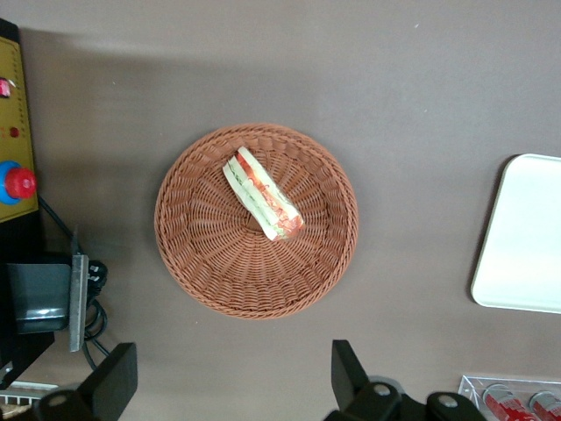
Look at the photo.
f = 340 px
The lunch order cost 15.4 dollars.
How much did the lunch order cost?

15.4 dollars

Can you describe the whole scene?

A round brown wicker basket holding a wrapped sandwich sits on a plain grey surface. A yellow panel with a red button and some black cables are on the left, and a white tray is on the right. Black gripper parts show along the bottom edge, with red cans in a clear container at the lower right.

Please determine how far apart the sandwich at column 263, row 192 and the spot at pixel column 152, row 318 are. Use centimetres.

32.0 cm

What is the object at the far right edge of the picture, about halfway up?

It is a white, flat tray with rounded corners.

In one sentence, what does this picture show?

A wrapped sandwich lies in a round woven basket on a grey surface, with a white tray and some equipment around it.

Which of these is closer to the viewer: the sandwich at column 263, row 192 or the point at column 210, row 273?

the sandwich

